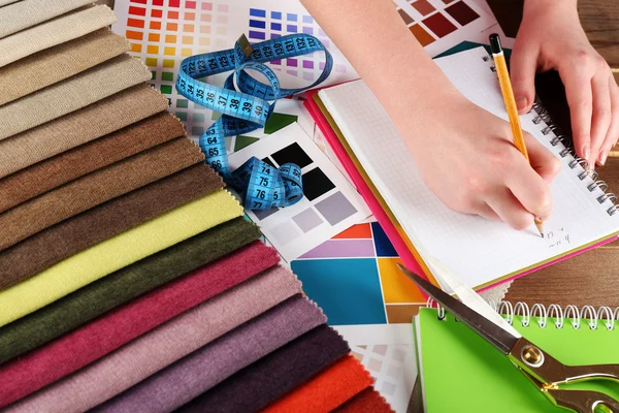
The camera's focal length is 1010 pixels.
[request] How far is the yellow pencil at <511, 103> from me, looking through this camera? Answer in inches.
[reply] approx. 28.9 in
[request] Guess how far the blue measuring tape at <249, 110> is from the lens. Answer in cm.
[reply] approx. 78.7 cm
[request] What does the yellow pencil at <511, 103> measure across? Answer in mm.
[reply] approx. 6 mm
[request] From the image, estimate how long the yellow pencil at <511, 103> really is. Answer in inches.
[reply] approx. 5.9 in
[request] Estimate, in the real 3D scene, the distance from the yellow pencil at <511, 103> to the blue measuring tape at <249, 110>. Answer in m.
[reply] approx. 0.200 m
